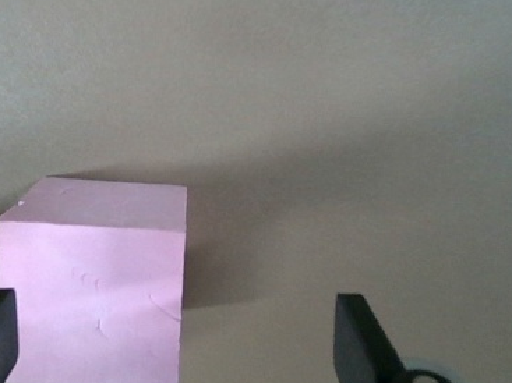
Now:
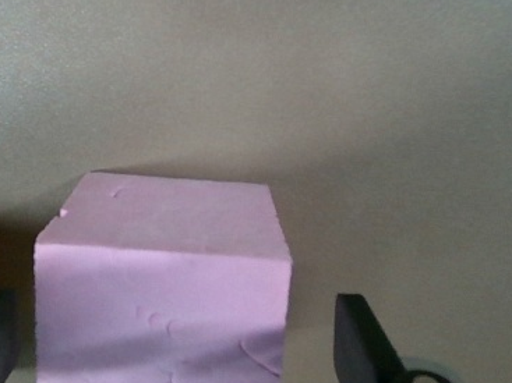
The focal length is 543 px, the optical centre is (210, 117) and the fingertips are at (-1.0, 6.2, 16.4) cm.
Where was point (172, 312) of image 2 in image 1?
[98, 273]
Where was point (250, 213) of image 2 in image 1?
[165, 204]
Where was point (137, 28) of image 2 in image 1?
[82, 64]
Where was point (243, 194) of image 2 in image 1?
[164, 191]
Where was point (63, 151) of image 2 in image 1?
[24, 160]
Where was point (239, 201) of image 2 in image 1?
[159, 196]
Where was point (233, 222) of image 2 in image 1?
[150, 208]
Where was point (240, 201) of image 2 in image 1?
[160, 196]
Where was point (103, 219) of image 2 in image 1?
[51, 207]
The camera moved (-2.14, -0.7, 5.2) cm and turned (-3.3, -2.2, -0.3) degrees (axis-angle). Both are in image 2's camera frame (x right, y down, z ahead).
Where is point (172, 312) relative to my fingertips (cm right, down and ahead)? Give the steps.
Match in image 1: (98, 273)
Lens distortion: small
Corrected for the turn = (98, 273) rotated by (3.3, 2.2, 0.3) degrees = (120, 238)
Disparity in y = 238 - 312 = -74 px
Pixels from centre = 238 - 117 = 121 px
Depth = (focal length · move down - pixels from centre · move ahead) / disparity = (543 · (-0.7) - 121 · 5.2) / (-74) = (-380.1 - 629.2) / (-74) = -1009.3 / (-74) = 13.6 cm
Right of the camera = (x - centre x) · depth / focal length = (172 - 210) · 13.6 / 543 = -1.0 cm
Down from the camera = (y - centre y) · depth / focal length = (312 - 117) · 13.6 / 543 = 4.9 cm
From the fingertips = (right, down, depth) - fingertips = (-1.0, 4.9, 13.6) - (-1.0, 6.2, 16.4) = (0.0, -1.3, -2.8) cm
If I closed now, would that point be between the fingertips? maybe
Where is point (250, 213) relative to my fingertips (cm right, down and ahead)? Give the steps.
Match in image 1: (165, 204)
Lens distortion: small
Corrected for the turn = (165, 204) rotated by (3.3, 2.2, 0.3) degrees = (186, 172)
Disparity in x = 186 - 250 = -64 px
Pixels from centre = 186 - 210 = -24 px
Depth = (focal length · move right - pixels from centre · move ahead) / disparity = (543 · (-2.14) - (-24) · 5.2) / (-64) = (-1162.02 - (-124.8)) / (-64) = -1037.22 / (-64) = 16.2 cm
Right of the camera = (x - centre x) · depth / focal length = (250 - 210) · 16.2 / 543 = 1.2 cm
Down from the camera = (y - centre y) · depth / focal length = (213 - 117) · 16.2 / 543 = 2.9 cm
From the fingertips = (right, down, depth) - fingertips = (1.2, 2.9, 16.2) - (-1.0, 6.2, 16.4) = (2.2, -3.3, -0.2) cm
If I closed now, would that point be between the fingertips? no
